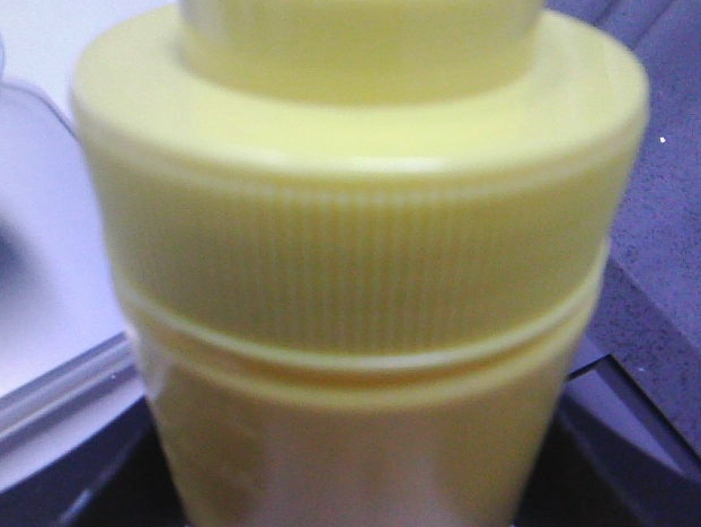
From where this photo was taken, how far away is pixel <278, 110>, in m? 0.060 meters
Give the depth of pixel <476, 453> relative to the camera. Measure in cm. 5.3 centimeters
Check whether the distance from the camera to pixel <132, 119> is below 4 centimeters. no
